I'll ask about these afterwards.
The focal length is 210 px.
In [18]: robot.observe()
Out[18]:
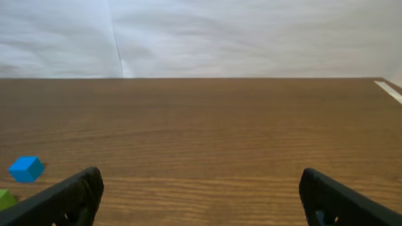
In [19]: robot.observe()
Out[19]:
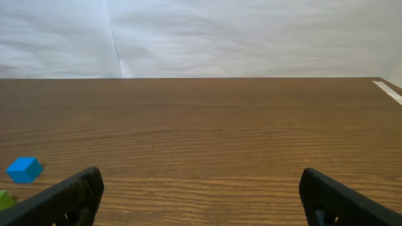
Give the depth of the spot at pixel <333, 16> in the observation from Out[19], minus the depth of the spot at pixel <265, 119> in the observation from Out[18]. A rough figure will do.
4 inches.

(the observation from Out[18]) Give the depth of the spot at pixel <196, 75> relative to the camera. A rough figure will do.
25 inches.

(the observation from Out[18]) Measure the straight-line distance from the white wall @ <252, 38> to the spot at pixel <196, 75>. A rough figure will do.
8 inches.

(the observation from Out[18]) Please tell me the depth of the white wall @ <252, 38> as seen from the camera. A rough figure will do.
22 inches.

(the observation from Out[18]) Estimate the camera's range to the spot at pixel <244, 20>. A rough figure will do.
21 inches.

